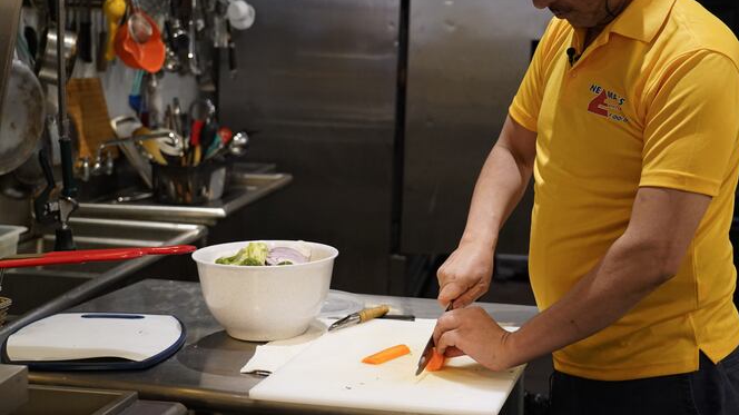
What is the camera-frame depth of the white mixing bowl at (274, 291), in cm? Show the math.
Opposite edges: (192, 256), (338, 256)
Real size across the line of sight ~ 21.3 cm
Size in pixels = 338 - 192 = 146 px
Focal length ~ 950 px
Depth = focal length * real size / size in pixels = 950 * 21.3 / 146 = 138.6 cm
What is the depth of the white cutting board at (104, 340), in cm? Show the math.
Opposite edges: (7, 337), (181, 337)
Real size across the line of sight ~ 24.9 cm
Size in pixels = 181 - 7 = 174 px
Depth = focal length * real size / size in pixels = 950 * 24.9 / 174 = 135.9 cm
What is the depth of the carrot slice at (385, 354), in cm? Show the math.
Opposite edges: (363, 363), (409, 347)
Real size across the line of sight ~ 6.8 cm
Size in pixels = sqrt((409 - 363)**2 + (363 - 347)**2) = 49 px
Depth = focal length * real size / size in pixels = 950 * 6.8 / 49 = 131.8 cm
